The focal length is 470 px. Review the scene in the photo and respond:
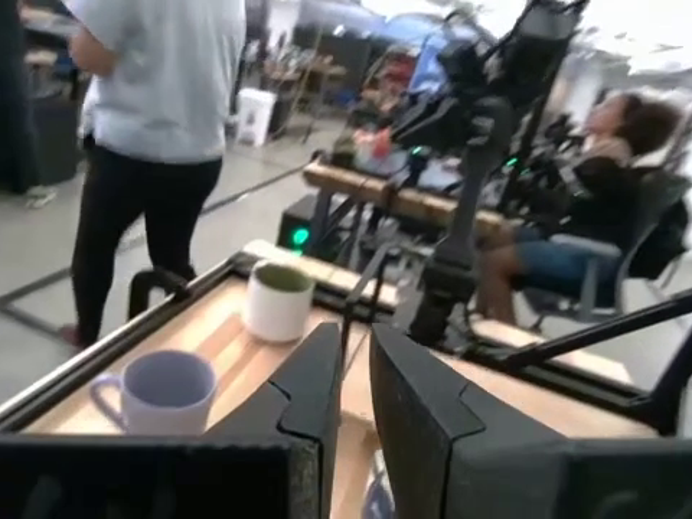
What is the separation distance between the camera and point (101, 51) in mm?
1158

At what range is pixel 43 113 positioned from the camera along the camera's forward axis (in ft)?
9.981

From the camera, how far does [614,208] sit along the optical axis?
2.018 meters

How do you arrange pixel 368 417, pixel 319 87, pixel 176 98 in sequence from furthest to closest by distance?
pixel 319 87 > pixel 176 98 > pixel 368 417

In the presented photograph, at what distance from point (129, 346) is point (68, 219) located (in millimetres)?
2748

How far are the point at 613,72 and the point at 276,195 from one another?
9.989 feet

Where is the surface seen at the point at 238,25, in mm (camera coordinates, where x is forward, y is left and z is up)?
(1377, 322, 701)

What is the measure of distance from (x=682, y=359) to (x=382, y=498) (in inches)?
20.64

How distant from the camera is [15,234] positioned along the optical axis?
2.524 metres

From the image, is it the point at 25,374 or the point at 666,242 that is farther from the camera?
the point at 666,242

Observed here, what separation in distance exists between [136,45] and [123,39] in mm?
33

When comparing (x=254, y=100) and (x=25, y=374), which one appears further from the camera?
(x=254, y=100)

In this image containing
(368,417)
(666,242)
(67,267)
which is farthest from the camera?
(67,267)

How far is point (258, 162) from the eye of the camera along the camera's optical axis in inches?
206.45

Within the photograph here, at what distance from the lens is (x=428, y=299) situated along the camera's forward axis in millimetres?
777

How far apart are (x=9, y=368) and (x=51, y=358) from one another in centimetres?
14.2

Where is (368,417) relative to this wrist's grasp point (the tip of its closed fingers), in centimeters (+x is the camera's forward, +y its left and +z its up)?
(41.7, -2.1, -15.8)

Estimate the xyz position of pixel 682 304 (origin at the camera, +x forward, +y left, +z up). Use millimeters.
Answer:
(666, -463, -63)

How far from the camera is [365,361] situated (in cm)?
66.1

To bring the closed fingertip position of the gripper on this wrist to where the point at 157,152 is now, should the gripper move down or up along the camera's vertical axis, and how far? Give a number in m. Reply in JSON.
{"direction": "up", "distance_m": 0.338}

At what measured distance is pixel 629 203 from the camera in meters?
2.004

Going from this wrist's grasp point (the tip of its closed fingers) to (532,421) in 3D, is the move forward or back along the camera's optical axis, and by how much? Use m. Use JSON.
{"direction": "back", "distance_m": 0.045}

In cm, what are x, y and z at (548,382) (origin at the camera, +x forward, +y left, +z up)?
(75.0, -31.7, -19.4)

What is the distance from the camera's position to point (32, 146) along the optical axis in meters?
2.958

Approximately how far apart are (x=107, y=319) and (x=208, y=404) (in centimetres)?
194.9

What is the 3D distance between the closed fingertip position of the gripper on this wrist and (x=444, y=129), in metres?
0.510

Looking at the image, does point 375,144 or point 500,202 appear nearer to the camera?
point 500,202
